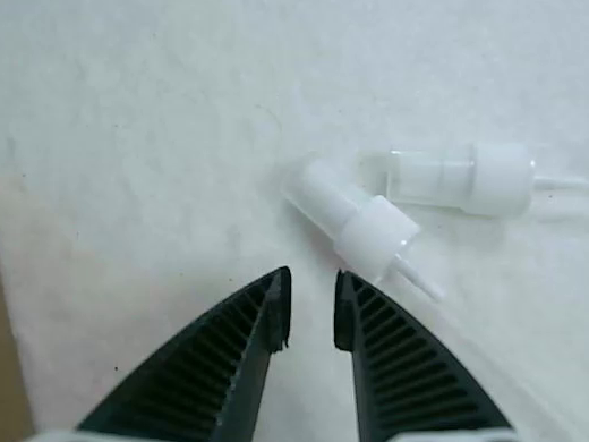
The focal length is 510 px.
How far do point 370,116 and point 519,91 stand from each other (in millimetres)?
53

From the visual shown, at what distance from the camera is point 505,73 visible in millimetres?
180

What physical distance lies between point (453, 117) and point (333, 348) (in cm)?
9.0

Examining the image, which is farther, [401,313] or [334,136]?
[334,136]

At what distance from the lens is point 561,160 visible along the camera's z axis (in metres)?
0.168

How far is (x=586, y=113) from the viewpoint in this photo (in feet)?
0.562

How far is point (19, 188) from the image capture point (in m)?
0.193

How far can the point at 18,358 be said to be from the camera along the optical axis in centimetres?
17.4

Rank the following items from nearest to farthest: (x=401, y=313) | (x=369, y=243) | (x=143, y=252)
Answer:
(x=401, y=313), (x=369, y=243), (x=143, y=252)

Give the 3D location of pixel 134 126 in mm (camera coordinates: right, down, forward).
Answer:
(-59, -35, 195)

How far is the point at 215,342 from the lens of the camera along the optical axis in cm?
10.9

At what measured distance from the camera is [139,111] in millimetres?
196

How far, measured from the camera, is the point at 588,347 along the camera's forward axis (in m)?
0.149

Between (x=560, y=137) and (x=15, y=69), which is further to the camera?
(x=15, y=69)

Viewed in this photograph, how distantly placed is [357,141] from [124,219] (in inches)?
3.41

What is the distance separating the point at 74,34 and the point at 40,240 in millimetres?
85

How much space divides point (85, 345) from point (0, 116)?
0.321ft

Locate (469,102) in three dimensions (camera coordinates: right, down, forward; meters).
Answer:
(0.062, -0.042, 0.179)

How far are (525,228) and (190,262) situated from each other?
11.1cm

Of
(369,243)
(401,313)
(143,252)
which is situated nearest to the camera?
(401,313)

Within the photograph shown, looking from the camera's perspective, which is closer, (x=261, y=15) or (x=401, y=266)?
(x=401, y=266)

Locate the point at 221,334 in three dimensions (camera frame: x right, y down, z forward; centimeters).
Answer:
(-1.6, 2.5, 11.1)

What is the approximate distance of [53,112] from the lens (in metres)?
0.201
